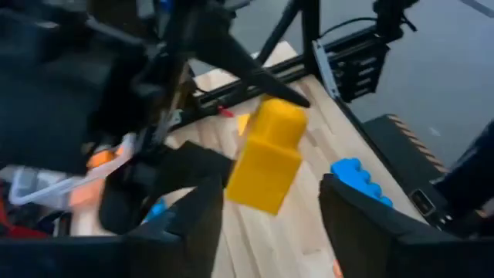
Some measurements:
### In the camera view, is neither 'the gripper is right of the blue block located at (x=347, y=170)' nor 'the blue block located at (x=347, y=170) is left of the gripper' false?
no

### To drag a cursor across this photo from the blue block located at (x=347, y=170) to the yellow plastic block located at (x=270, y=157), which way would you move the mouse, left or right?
left

